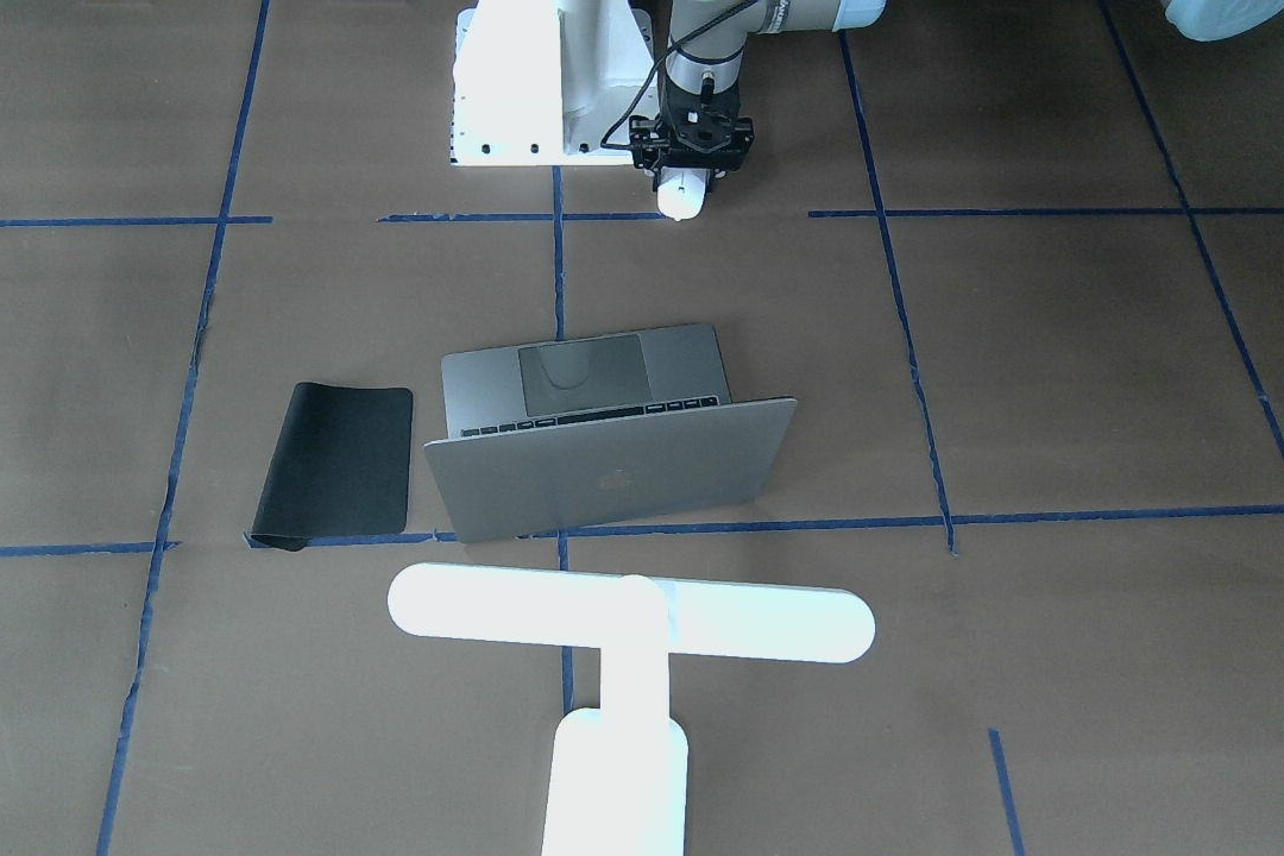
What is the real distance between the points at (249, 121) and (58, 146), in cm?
22.7
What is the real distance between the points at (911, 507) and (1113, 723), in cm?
27.0
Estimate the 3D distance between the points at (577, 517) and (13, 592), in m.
0.544
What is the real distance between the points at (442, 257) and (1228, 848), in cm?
98.6
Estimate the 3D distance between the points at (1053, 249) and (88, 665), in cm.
114.9
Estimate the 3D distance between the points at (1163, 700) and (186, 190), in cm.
119.9
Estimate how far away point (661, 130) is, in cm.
90.5
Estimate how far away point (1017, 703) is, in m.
0.784
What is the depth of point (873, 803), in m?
0.747
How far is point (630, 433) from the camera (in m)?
0.669
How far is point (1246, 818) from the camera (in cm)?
75.3
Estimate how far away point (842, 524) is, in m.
0.850
